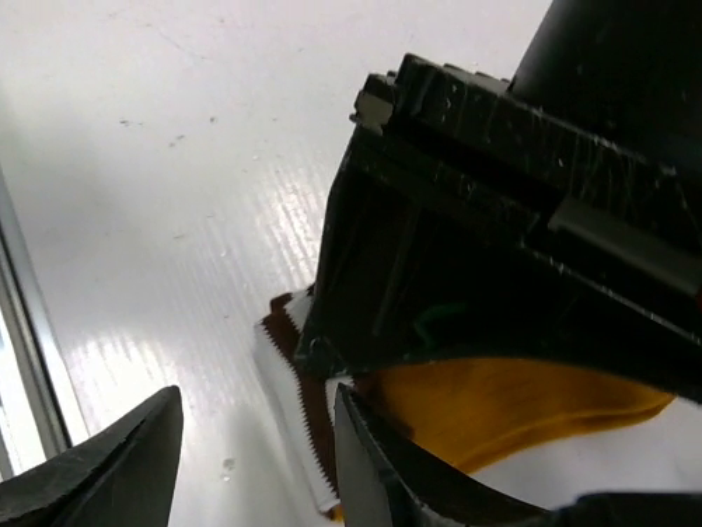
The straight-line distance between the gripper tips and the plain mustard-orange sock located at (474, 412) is 3.5 inches.
